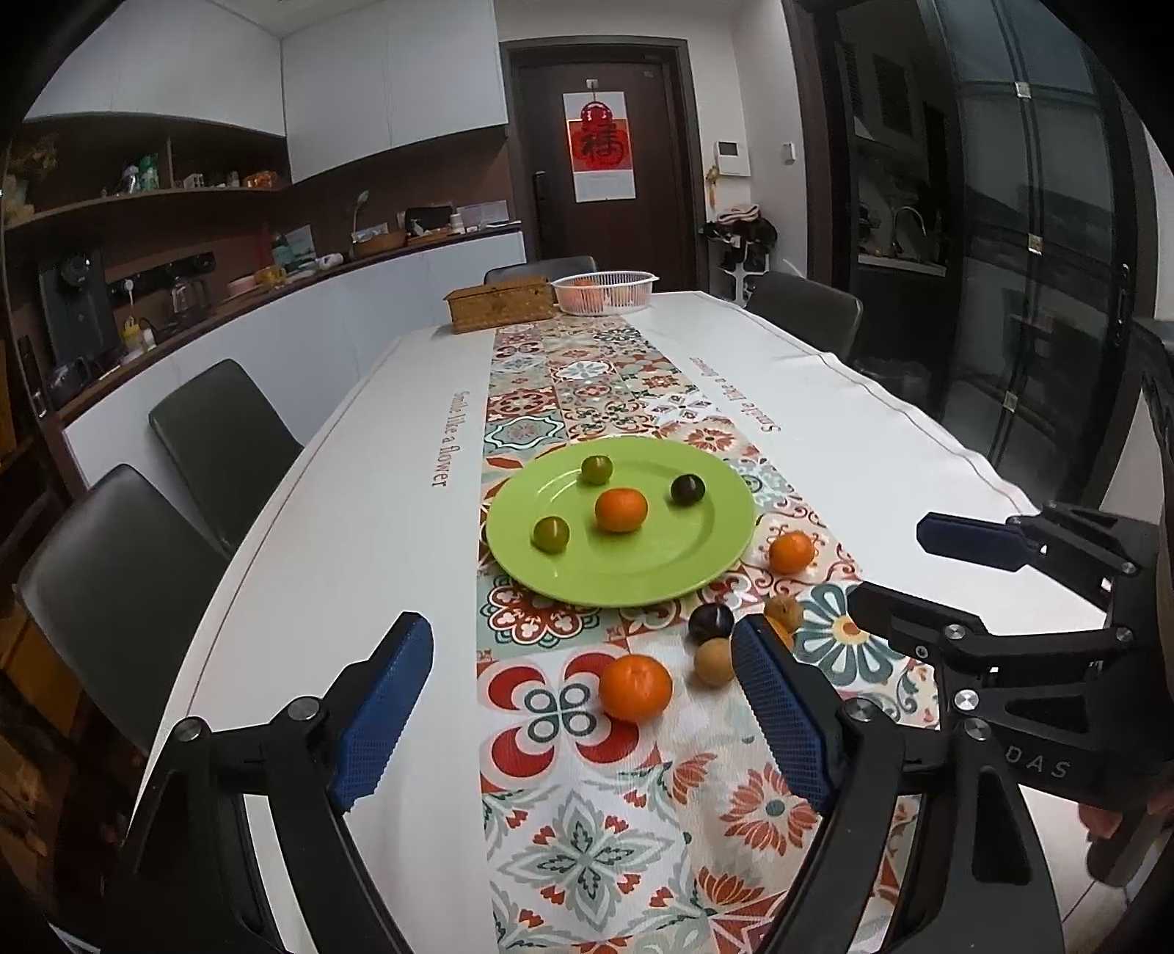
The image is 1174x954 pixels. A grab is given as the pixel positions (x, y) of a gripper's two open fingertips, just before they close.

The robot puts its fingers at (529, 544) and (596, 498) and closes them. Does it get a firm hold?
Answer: No

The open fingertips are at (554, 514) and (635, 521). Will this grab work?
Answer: No

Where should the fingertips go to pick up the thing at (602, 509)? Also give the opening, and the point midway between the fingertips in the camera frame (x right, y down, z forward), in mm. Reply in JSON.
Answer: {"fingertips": [[591, 553], [653, 503]], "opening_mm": 77, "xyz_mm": [35, 23, 364]}

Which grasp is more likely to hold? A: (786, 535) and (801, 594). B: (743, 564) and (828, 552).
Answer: A

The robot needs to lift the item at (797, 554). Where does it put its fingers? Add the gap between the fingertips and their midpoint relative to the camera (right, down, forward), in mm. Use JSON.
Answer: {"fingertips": [[756, 572], [823, 558]], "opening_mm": 59, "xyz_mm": [156, 49, 309]}

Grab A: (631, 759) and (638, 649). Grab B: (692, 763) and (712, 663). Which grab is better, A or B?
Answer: A

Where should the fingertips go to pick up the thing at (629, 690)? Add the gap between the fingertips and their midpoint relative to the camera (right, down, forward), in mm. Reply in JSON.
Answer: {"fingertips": [[581, 702], [688, 697]], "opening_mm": 62, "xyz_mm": [31, 115, 238]}

